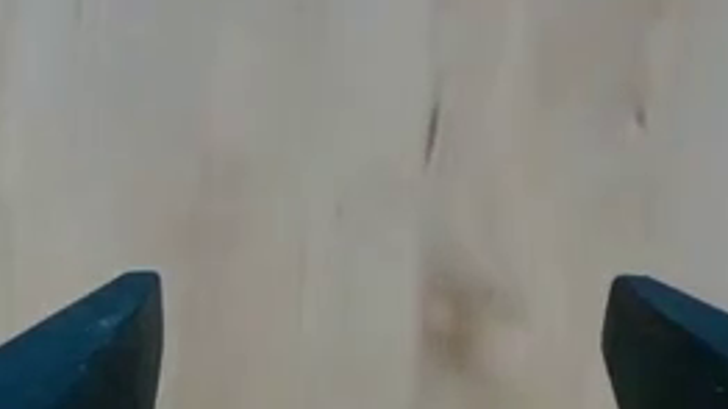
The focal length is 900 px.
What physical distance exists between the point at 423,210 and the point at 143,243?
0.396 feet

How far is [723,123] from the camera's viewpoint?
15.56 inches

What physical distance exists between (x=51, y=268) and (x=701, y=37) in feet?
0.985

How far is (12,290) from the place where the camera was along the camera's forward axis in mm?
377

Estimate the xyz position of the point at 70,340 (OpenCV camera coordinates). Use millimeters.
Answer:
(-28, 13, 85)

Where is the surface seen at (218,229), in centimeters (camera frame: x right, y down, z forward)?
(-6.3, 1.1, 38.3)

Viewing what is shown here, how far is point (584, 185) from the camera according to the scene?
0.389m

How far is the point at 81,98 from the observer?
395 mm

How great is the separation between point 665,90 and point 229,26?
193mm

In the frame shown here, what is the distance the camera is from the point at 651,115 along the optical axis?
15.58 inches

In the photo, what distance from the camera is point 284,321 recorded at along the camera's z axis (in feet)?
1.232

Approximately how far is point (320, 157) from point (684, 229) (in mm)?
155

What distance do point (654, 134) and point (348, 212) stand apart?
5.31 inches

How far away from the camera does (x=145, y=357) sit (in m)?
0.103

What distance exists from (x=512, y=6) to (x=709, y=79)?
0.090 metres

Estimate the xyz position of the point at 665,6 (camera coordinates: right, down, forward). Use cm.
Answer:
(13.2, -8.8, 40.6)

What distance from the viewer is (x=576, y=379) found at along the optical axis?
0.372 m

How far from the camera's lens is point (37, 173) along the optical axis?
387 mm
